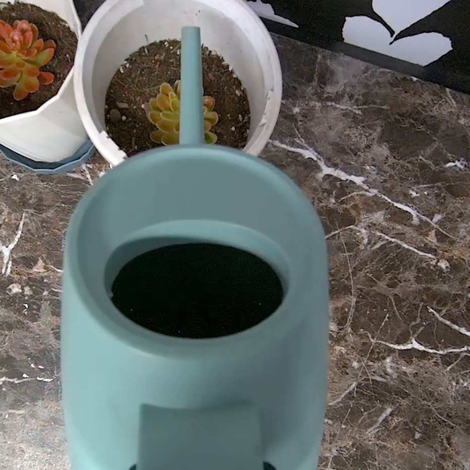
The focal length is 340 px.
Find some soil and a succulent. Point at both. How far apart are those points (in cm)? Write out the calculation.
Soil: pixel (152, 66), depth ~ 32.3 cm
Succulent: pixel (17, 51), depth ~ 30.3 cm
Difference in the image plane ~ 11.8 cm
Depth difference = 32.3 - 30.3 = 2.0 cm
Total distance = sqrt(difference in the image plane**2 + depth difference**2) = sqrt(11.8**2 + 2.0**2) = 12.0 cm
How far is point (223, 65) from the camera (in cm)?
33.1
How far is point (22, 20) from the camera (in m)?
0.321
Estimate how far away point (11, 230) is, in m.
0.396
